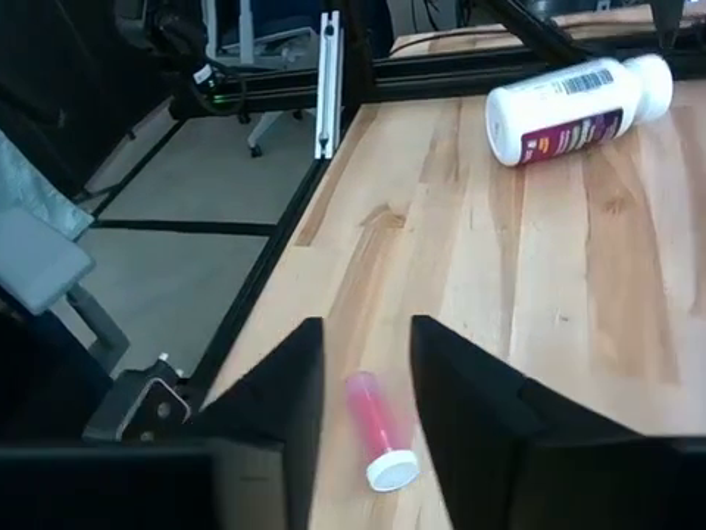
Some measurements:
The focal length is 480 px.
How far ahead of the fingertips, in the direction they point, is the pink vial @ x=377, y=433? Measure in m.
0.112 m
Which way is the pink vial @ x=377, y=433 from the fingertips, left or right, and how far? Measure in m.
0.014 m to the right
